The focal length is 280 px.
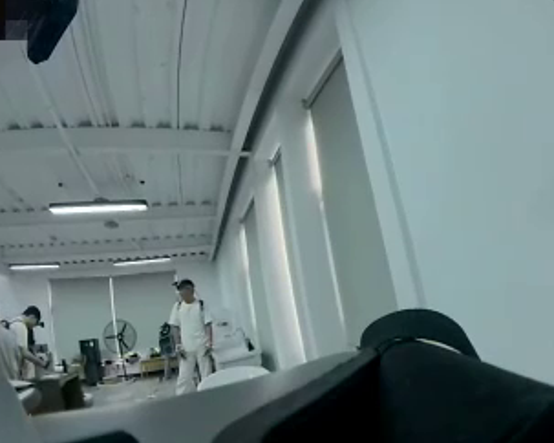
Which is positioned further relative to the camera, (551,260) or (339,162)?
(339,162)

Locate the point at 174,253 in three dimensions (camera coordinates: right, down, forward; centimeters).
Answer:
(-172.5, 52.4, 481.3)

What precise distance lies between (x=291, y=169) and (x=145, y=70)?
4.620 ft

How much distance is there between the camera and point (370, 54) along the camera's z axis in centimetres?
93.6

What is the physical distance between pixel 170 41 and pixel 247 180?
1824mm

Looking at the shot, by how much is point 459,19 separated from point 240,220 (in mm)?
3781

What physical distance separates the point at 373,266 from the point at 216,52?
1834mm

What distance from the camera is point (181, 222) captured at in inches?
179.43

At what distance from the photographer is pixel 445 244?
0.636 m

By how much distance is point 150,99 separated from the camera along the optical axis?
234.3cm

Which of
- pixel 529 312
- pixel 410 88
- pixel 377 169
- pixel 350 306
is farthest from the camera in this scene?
pixel 350 306

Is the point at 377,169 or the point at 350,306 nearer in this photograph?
the point at 377,169

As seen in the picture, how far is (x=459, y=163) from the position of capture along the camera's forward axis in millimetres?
579

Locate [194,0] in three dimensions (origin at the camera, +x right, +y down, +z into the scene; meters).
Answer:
(-0.601, -1.309, 1.497)

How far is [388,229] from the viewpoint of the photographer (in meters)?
0.830

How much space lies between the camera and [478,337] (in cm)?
53.2

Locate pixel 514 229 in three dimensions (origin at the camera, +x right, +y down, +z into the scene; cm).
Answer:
(50.0, 2.0, 44.0)

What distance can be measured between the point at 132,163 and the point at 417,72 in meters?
3.315

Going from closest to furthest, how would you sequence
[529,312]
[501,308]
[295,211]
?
[529,312]
[501,308]
[295,211]

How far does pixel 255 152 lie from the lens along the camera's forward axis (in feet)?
9.105

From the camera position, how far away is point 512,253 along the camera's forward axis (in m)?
0.445

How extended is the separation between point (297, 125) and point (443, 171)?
4.587ft
